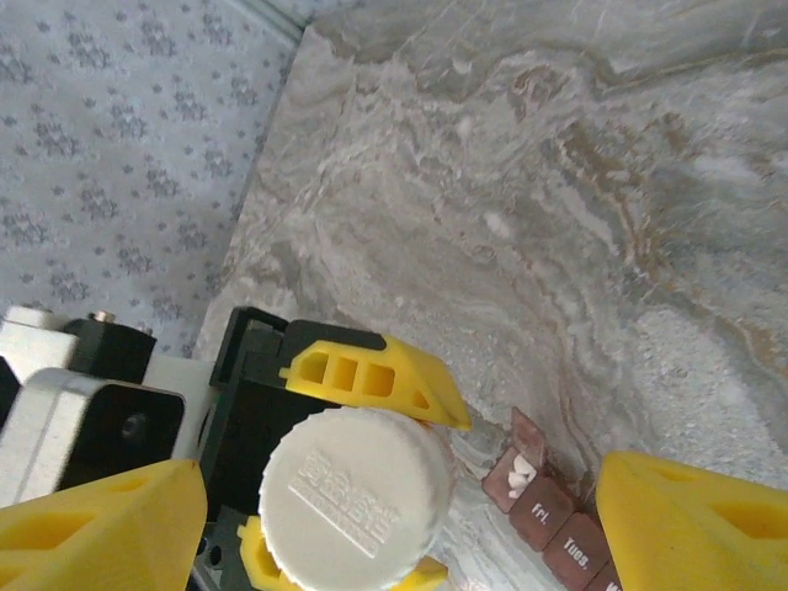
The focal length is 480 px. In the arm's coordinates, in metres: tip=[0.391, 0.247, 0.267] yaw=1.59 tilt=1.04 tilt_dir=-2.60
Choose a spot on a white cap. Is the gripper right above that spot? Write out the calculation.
White cap: pixel (357, 486)
Spot straight below the gripper: (442, 479)
Error right in the picture ≈ -0.016 m
Error up in the picture ≈ -0.001 m
Picture right, in the arm's axes = (cos(yaw), sin(yaw)) = (cos(1.59), sin(1.59)) = (-0.019, 1.000)
Picture up, in the arm's axes = (-sin(yaw), cos(yaw)) = (-1.000, -0.019)
Move = error right × picture right + error up × picture up = -0.016 × (-0.019, 1.000) + (-0.001) × (-1.000, -0.019) = (0.001, -0.016) m
Target = tip + move = (0.391, 0.247) + (0.001, -0.016) = (0.392, 0.231) m
Length of the move = √(0.001² + (-0.016)²) = 0.016 m
Lined up (within 0.02 m)? 0.016 < 0.02, so yes
